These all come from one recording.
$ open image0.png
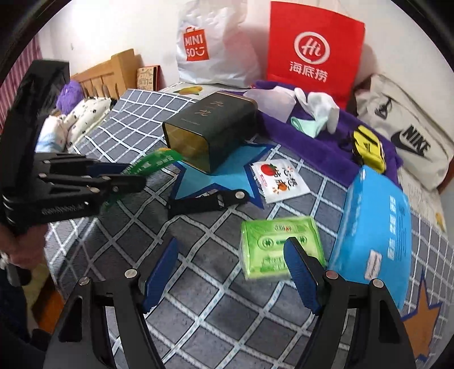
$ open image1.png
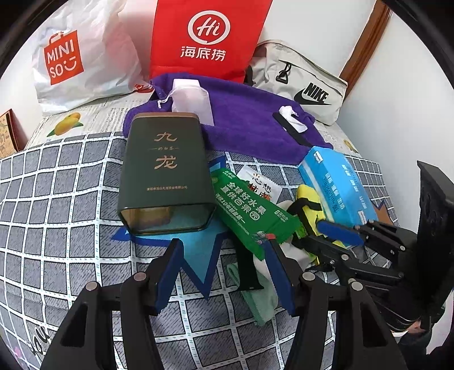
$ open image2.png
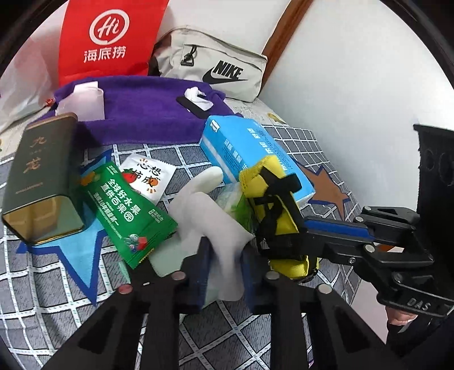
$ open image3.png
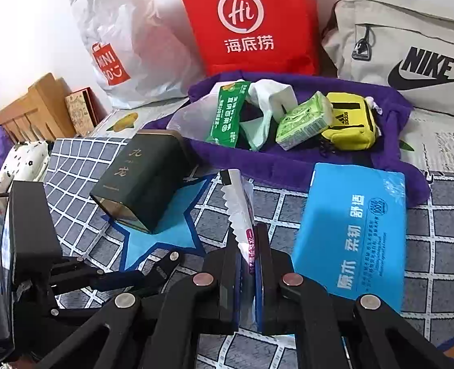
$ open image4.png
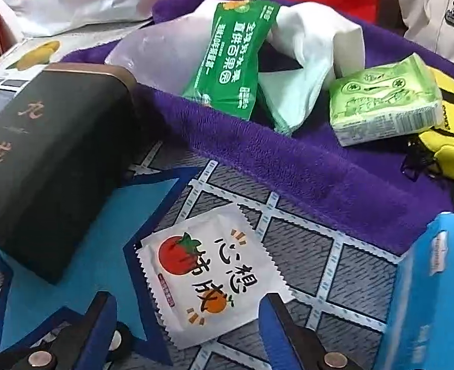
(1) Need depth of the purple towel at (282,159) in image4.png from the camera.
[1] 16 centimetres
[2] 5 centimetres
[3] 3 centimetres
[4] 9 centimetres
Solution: 1
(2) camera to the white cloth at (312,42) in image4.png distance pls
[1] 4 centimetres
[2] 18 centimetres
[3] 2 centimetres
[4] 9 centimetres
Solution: 2
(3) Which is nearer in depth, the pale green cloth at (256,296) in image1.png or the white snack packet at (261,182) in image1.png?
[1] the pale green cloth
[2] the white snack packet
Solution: 1
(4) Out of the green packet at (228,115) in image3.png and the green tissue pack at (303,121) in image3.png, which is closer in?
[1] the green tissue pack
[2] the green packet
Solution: 1
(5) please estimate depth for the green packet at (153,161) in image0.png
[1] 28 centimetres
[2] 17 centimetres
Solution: 2
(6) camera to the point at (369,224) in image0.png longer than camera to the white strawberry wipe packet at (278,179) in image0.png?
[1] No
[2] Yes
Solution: 1
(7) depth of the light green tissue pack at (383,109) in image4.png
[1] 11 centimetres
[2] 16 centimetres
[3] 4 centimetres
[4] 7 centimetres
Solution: 2
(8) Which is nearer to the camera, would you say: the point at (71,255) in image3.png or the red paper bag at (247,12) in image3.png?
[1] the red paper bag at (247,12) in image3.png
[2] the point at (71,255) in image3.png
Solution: 2
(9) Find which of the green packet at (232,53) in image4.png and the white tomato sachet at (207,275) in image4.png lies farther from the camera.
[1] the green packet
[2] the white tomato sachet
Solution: 1
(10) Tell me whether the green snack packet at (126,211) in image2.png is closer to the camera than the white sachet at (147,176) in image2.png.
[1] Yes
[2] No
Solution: 1
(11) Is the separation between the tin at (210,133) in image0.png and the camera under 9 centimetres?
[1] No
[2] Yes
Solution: 1
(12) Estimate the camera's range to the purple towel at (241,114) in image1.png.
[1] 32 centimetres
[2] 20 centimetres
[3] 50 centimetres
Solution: 1
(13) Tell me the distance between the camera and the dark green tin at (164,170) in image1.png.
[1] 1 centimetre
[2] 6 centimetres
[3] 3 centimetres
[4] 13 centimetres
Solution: 4
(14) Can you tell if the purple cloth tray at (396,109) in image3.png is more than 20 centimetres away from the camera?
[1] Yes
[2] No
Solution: 1
